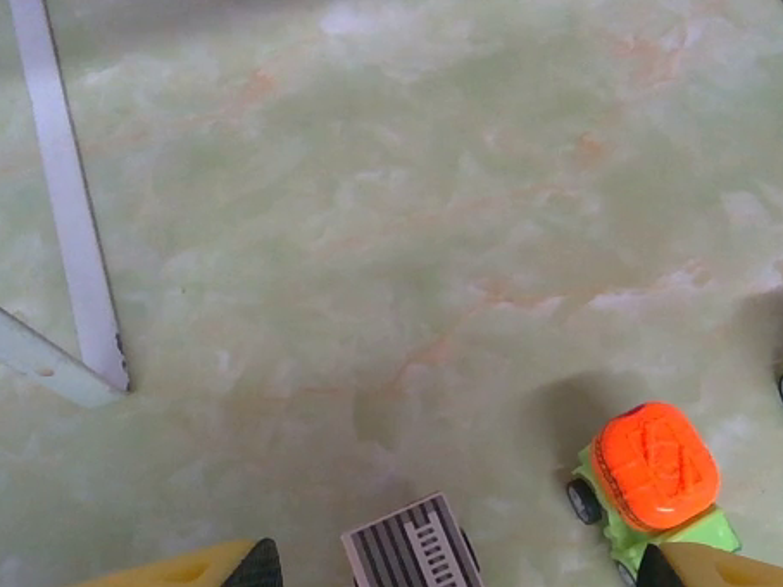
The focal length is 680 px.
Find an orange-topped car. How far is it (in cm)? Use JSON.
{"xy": [647, 477], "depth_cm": 16.3}
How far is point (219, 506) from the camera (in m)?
0.19
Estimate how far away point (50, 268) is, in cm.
22.0
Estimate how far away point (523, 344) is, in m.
0.21
